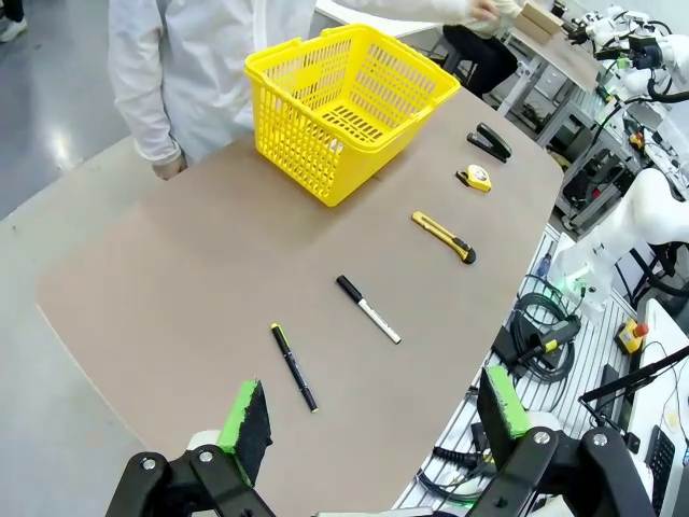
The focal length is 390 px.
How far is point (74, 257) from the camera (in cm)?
49.0
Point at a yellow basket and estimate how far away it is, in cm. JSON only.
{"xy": [342, 97], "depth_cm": 82.7}
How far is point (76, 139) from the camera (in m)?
1.630
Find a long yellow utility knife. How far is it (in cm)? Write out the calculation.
Location: (465, 252)
Endpoints: (417, 212), (474, 260)
Size in pixels = √((474 - 417)² + (260 - 212)²) = 75 px
True size ≈ 14.2 cm
Distance from the camera = focal length × true size / size in pixels = 390 × 14.2 / 75 = 73.8 cm
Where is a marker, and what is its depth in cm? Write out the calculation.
Location: (342, 282)
Endpoints: (338, 277), (399, 343)
Size in pixels = √((399 - 338)² + (343 - 277)²) = 90 px
True size ≈ 13.9 cm
Distance from the camera = focal length × true size / size in pixels = 390 × 13.9 / 90 = 60.2 cm
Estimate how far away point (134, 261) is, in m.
0.520
